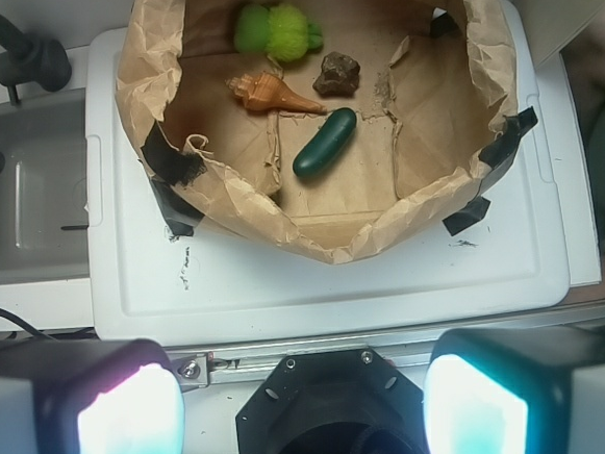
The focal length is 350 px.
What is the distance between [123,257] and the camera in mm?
287

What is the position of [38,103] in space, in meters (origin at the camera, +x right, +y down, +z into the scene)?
(-0.259, -0.122, 0.313)

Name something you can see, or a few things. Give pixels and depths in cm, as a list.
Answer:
- grey sink [25,193]: 30.1 cm
- fuzzy lime-green ball toy [276,32]: 27.9 cm
- plastic pickle [324,143]: 28.2 cm
- brown paper-bag basin [151,70]: 19.5 cm
- dark rock [335,74]: 28.4 cm
- orange seashell [270,92]: 28.3 cm

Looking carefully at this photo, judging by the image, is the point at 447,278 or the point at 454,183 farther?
the point at 447,278

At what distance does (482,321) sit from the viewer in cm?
28.5

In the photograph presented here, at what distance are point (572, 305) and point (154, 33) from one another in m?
0.382

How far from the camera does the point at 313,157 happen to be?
10.99 inches

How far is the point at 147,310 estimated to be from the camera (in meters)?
0.281

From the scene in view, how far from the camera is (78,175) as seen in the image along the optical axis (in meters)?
0.303

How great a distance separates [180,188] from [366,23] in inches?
9.44

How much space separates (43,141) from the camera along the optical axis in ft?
1.011

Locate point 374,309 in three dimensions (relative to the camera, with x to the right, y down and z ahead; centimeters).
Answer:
(5.9, 6.8, 28.3)

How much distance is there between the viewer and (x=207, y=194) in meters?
0.176

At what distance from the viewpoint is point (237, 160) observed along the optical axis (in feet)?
0.964

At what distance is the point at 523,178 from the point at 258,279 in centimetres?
24.7

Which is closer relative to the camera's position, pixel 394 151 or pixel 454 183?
pixel 454 183

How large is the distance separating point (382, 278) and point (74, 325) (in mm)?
271
